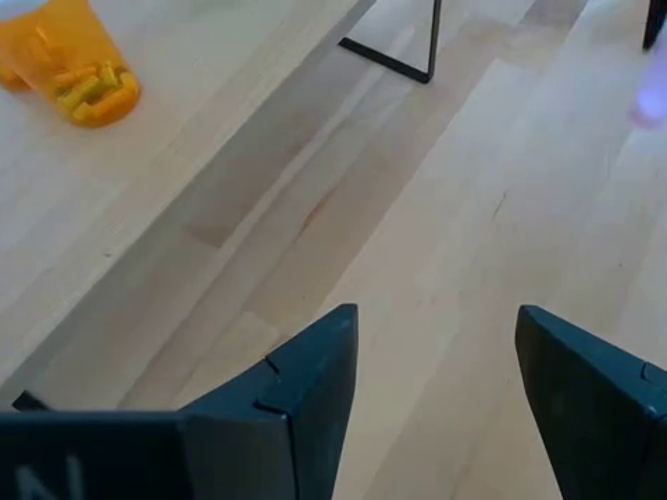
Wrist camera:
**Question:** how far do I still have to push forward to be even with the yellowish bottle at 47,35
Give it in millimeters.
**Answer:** 99 mm forward.

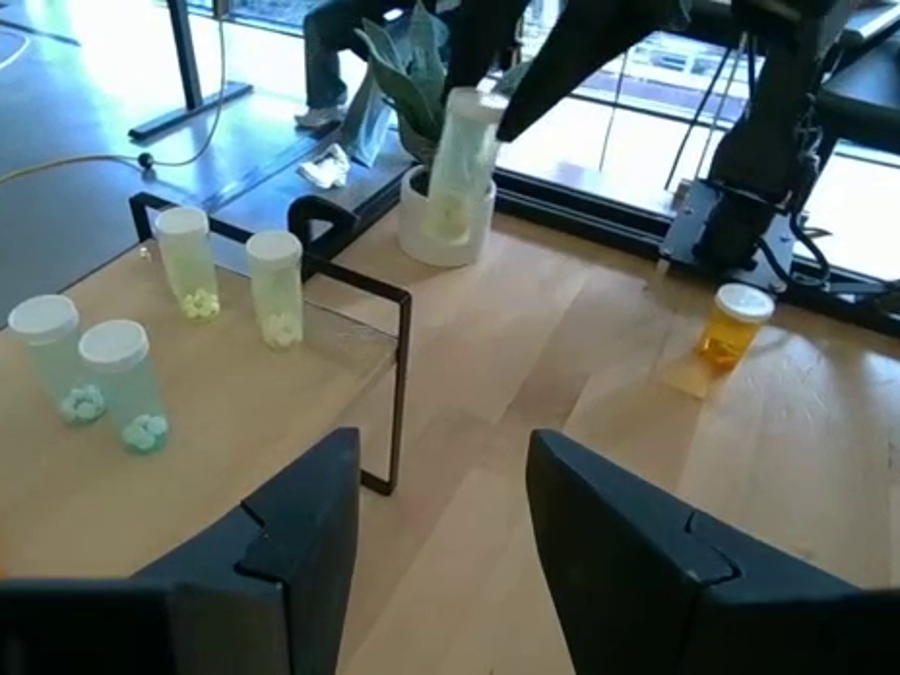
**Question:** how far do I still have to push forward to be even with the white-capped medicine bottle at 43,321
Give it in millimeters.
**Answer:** 163 mm forward.

